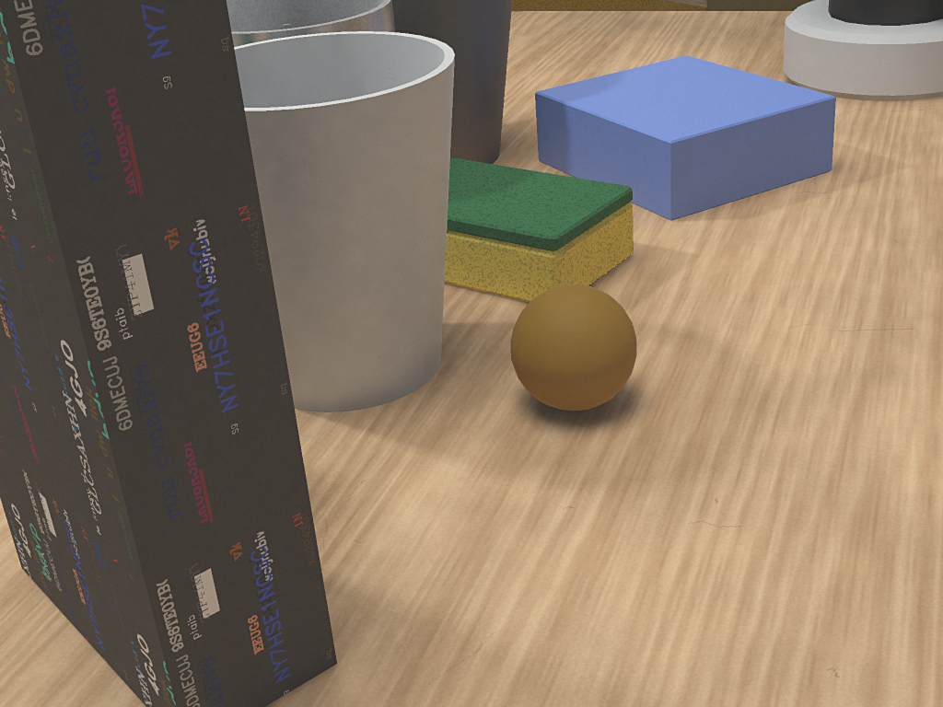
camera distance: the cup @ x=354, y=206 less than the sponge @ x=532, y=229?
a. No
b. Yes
b
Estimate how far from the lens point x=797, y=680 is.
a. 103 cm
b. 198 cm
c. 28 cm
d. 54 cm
c
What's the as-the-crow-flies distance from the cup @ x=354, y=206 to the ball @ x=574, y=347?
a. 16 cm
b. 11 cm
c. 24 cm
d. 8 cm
d
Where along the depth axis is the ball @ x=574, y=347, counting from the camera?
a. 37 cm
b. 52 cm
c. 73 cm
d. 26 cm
a
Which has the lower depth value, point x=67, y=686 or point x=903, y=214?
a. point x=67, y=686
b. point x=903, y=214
a
